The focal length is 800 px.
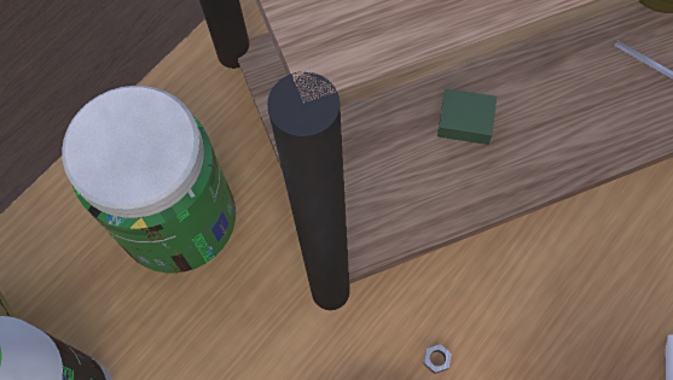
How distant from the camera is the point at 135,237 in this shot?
372 mm

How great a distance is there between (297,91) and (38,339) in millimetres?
172

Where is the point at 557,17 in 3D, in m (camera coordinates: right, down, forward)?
(0.066, -0.052, 0.240)

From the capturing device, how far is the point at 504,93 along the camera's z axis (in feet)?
1.50

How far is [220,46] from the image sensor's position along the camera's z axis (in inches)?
18.10

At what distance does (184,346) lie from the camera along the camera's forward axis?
0.42 meters

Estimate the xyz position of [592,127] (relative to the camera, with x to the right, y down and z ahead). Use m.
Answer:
(0.145, -0.036, 0.449)

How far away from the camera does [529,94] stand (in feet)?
1.50

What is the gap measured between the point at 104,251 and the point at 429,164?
0.602 feet

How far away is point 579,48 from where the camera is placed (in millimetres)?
468

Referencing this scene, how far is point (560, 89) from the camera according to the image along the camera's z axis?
45.8 cm

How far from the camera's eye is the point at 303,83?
0.757 ft
